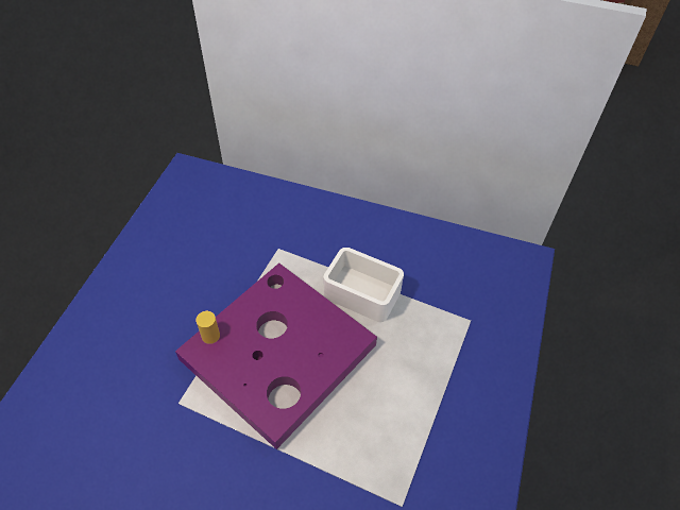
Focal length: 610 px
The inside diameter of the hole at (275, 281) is 1.0 inches.
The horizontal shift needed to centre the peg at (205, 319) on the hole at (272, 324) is 3.6 inches.
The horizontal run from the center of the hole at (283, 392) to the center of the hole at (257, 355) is 2.8 inches.
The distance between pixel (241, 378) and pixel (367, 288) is 9.8 inches.
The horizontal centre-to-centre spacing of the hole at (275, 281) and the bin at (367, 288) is 5.4 inches.
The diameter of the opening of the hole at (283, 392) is 1.9 inches.
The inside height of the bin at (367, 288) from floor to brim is 1.7 inches.
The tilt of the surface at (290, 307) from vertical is 90 degrees.
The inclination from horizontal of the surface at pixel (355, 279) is 0 degrees.
